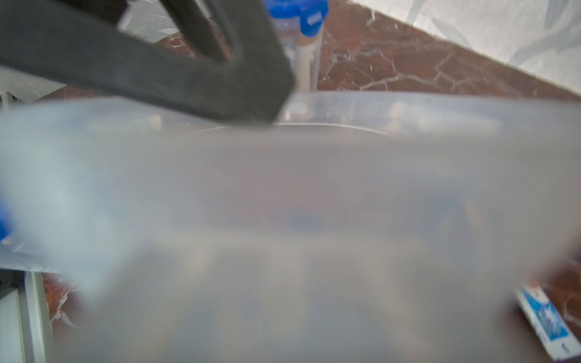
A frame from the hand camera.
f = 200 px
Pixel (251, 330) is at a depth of 17.6 centimetres.
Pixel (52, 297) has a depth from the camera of 22.8 centimetres.
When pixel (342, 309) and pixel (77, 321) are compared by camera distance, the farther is pixel (77, 321).
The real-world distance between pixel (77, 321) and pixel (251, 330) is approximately 19.5 centimetres.
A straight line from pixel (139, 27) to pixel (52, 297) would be 53.2 centimetres long.
